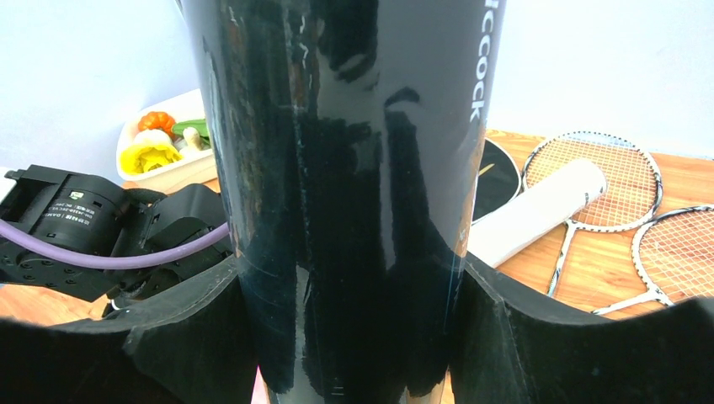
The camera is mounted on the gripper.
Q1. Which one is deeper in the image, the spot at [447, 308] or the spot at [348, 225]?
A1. spot at [447, 308]

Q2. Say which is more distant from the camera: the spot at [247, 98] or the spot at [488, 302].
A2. spot at [488, 302]

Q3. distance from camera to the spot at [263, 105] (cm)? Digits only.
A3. 6.0

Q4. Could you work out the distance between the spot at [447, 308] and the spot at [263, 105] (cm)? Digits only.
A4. 6.8

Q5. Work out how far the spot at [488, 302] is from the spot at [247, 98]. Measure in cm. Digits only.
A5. 6.7

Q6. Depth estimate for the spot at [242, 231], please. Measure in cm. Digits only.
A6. 7.9

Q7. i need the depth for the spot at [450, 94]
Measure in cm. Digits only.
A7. 6.2

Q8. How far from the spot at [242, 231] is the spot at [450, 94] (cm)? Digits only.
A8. 5.1

